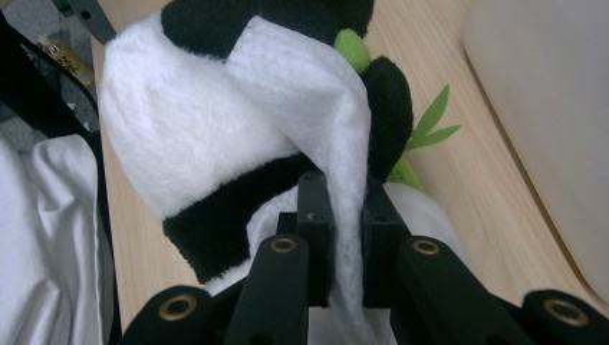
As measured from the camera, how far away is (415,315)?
57mm

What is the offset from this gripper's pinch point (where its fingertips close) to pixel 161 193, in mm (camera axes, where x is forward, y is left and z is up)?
(22, 70, -2)

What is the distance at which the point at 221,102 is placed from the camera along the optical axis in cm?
11.9

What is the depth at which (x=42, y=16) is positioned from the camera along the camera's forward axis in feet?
4.17

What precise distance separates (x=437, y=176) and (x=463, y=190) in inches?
0.80

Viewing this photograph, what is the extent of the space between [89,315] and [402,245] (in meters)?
0.32

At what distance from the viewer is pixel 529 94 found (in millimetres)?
197

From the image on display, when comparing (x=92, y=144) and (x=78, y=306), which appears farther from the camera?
(x=92, y=144)

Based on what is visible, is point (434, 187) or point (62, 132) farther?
point (62, 132)

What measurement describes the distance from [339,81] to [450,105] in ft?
0.67

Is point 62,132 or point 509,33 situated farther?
point 62,132

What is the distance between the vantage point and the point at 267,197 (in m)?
0.11

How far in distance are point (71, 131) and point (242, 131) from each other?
522 millimetres

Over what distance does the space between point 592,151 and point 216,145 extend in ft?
0.63

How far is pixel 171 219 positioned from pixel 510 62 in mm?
229

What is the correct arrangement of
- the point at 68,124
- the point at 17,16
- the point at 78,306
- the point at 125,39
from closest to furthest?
the point at 125,39, the point at 78,306, the point at 68,124, the point at 17,16

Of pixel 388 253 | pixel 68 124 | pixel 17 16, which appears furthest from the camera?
pixel 17 16

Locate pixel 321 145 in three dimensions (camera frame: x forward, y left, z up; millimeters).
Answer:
(94, -5, 8)

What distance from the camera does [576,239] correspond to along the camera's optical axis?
188 millimetres

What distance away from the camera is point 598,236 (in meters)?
0.17

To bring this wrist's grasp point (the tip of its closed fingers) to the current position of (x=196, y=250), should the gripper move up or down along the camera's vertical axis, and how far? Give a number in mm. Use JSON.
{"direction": "down", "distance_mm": 25}

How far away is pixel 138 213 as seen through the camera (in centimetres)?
23.9

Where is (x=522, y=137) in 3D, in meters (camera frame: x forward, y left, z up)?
(0.213, -0.150, 0.024)

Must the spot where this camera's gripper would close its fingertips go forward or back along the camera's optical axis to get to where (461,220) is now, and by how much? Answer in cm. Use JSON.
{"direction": "forward", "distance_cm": 10.7}

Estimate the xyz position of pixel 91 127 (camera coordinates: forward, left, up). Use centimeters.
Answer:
(104.4, 71.8, 15.2)

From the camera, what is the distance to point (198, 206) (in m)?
0.13

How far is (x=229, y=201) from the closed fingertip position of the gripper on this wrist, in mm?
36
